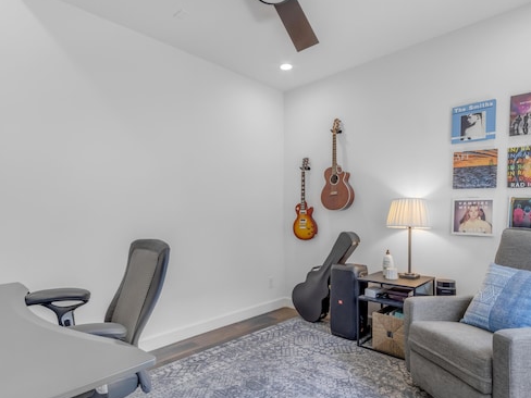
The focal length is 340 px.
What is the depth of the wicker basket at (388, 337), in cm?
257.0
